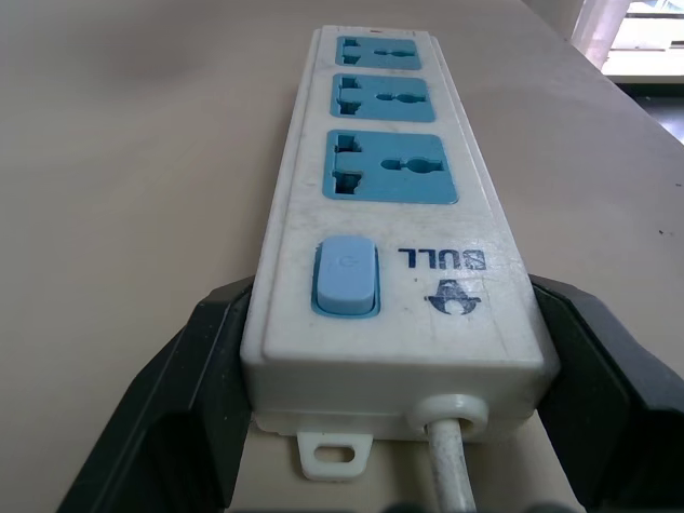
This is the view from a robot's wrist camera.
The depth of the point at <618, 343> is 6.7cm.
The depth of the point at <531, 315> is 8.0cm.
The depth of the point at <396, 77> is 15.5cm.
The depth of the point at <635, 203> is 16.1cm.
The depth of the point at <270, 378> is 7.6cm.
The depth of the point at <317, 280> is 8.4cm.
